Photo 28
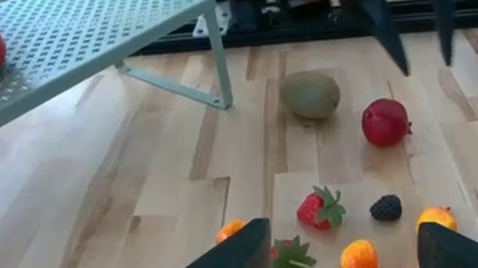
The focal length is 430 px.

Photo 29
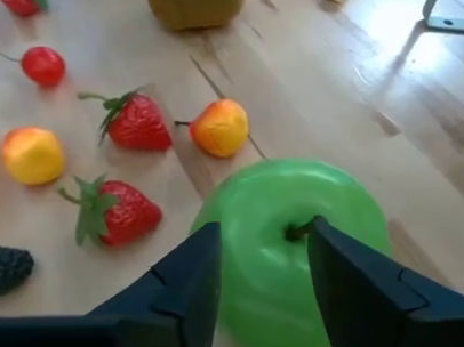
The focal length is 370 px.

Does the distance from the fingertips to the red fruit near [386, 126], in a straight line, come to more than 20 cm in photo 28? Yes.
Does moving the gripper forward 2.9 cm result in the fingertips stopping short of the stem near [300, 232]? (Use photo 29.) No.
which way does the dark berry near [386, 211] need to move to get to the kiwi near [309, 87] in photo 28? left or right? Left.
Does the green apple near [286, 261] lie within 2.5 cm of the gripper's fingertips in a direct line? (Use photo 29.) Yes.
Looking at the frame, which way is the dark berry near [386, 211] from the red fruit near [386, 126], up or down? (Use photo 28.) Down.
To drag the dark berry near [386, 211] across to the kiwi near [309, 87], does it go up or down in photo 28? Up.
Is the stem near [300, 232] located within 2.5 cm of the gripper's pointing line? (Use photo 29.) Yes.
